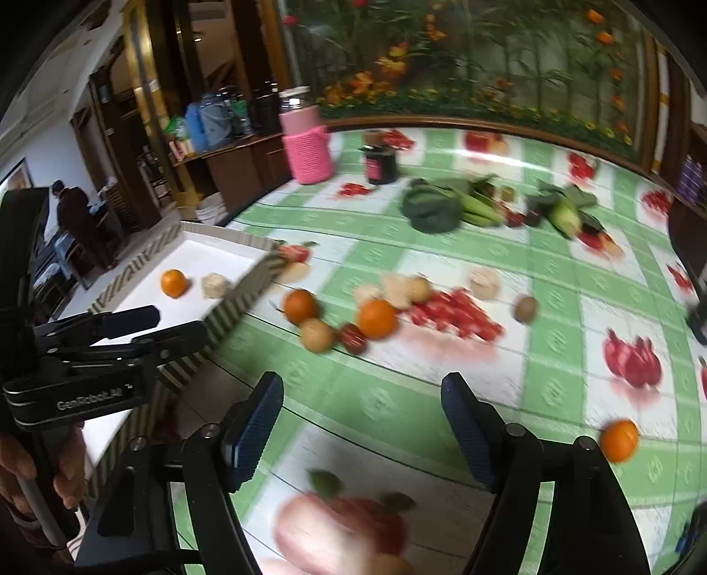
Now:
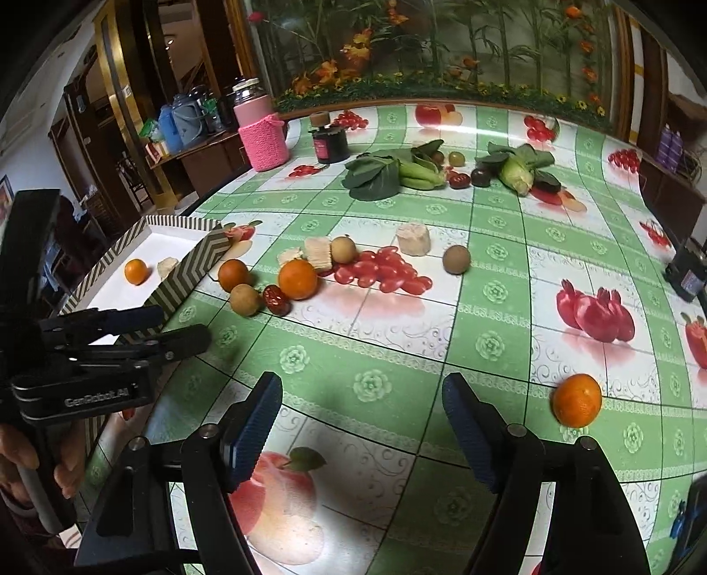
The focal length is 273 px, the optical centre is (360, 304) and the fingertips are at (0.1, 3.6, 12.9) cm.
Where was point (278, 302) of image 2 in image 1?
[360, 343]
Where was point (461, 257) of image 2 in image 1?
[530, 307]
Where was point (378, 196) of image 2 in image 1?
[440, 230]
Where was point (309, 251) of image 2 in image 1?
[385, 289]
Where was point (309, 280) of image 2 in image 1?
[389, 321]
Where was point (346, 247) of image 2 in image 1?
[424, 288]
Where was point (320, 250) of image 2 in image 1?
[395, 288]
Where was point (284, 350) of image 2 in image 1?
[365, 394]
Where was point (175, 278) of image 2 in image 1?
[228, 300]
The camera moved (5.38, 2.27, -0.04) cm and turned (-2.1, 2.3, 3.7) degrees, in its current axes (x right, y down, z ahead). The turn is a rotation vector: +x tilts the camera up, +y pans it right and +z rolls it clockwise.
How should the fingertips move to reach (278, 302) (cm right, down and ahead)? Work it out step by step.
Same point in image 1: (360, 343)
Lens distortion: small
With the camera's turn undone = (360, 343) rotated by (2.1, -2.3, -3.7) degrees = (351, 333)
Disparity in x = 351 - 278 = 73 px
Pixels from centre = 351 - 360 = -9 px
Depth = (focal length * move right - pixels from centre * move ahead) / disparity = (273 * 5.38 - (-9) * (-0.04)) / 73 = (1468.74 - 0.36) / 73 = 1468.38 / 73 = 20.1 cm
Right of the camera ≈ -6.3 cm
Down from the camera ≈ -0.2 cm
From the fingertips = (right, down, depth) - fingertips = (-6.3, -0.2, 20.1) - (0.1, 3.6, 12.9) = (-6.4, -3.8, 7.2) cm
Would closing now pinch that exact spot? no
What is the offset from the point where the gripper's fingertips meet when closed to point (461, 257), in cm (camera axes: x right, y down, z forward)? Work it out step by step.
Same point in image 1: (530, 307)
Lens distortion: too large to triangulate
Depth ≈ 19.4 cm
Right of the camera ≈ 7.6 cm
Down from the camera ≈ -3.6 cm
From the fingertips = (right, down, depth) - fingertips = (7.6, -3.6, 19.4) - (0.1, 3.6, 12.9) = (7.5, -7.2, 6.5) cm
Would closing now pinch that exact spot? no
